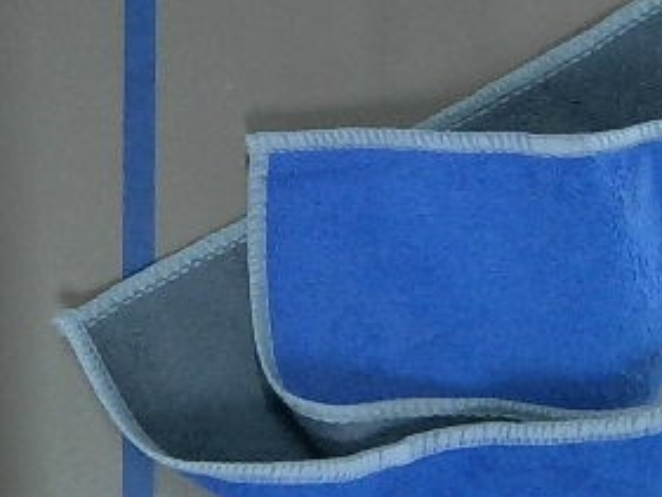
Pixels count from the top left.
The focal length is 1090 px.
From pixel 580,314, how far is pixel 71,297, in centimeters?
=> about 15.3 cm
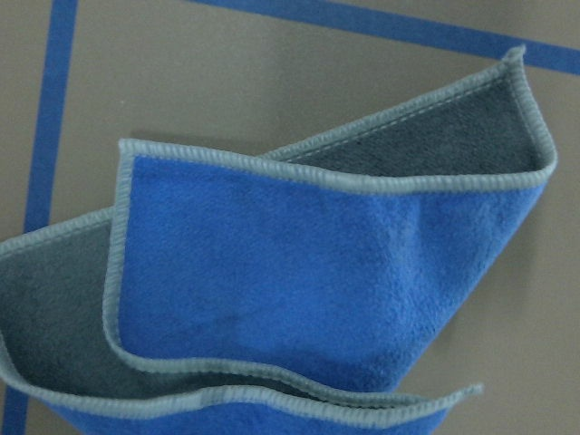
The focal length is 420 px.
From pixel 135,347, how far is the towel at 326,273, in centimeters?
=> about 8.2 cm
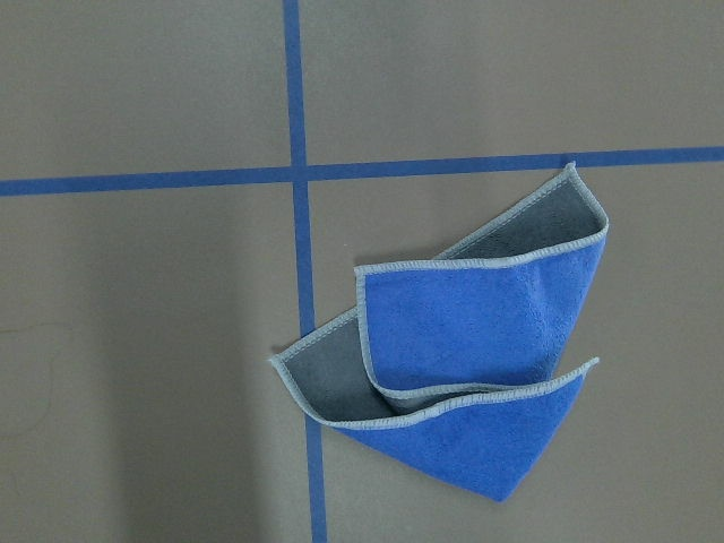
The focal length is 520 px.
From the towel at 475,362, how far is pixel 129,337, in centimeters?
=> about 22.6 cm
